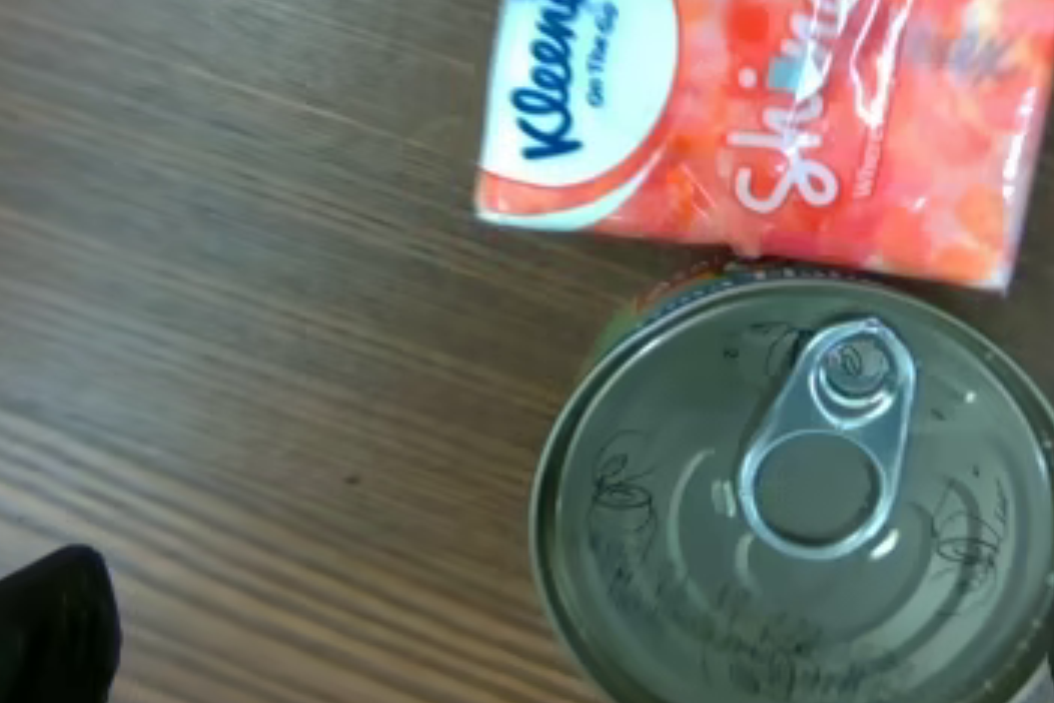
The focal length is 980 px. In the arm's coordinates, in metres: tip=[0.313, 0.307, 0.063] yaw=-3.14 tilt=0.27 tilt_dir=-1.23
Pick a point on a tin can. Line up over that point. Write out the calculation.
Tin can: at (812, 509)
Going straight down, the gripper lands at: (609, 456)
Gap right in the picture ≈ 0.027 m
Gap up in the picture ≈ -0.006 m
Picture right, in the arm's axes = (cos(yaw), sin(yaw)) = (cos(-3.14), sin(-3.14)) = (-1.000, -0.002)
Picture up, in the arm's axes = (-sin(yaw), cos(yaw)) = (0.002, -1.000)
Move = gap right × picture right + gap up × picture up = 0.027 × (-1.000, -0.002) + (-0.006) × (0.002, -1.000) = (-0.027, 0.006) m
New position = tip + move = (0.313, 0.307) + (-0.027, 0.006) = (0.286, 0.313) m
Length of the move = √((-0.027)² + 0.006²) = 0.028 m
Already lined up (within 0.02 m)? 0.028 ≥ 0.02, so no
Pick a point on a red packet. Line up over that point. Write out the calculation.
Red packet: at (770, 79)
Going straight down, the gripper lands at: (609, 456)
Gap right in the picture ≈ 0.019 m
Gap up in the picture ≈ 0.049 m
Picture right, in the arm's axes = (cos(yaw), sin(yaw)) = (cos(-3.14), sin(-3.14)) = (-1.000, -0.002)
Picture up, in the arm's axes = (-sin(yaw), cos(yaw)) = (0.002, -1.000)
Move = gap right × picture right + gap up × picture up = 0.019 × (-1.000, -0.002) + 0.049 × (0.002, -1.000) = (-0.019, -0.049) m
New position = tip + move = (0.313, 0.307) + (-0.019, -0.049) = (0.294, 0.258) m
Length of the move = √((-0.019)² + (-0.049)²) = 0.053 m
Already lined up (within 0.02 m)? 0.053 ≥ 0.02, so no
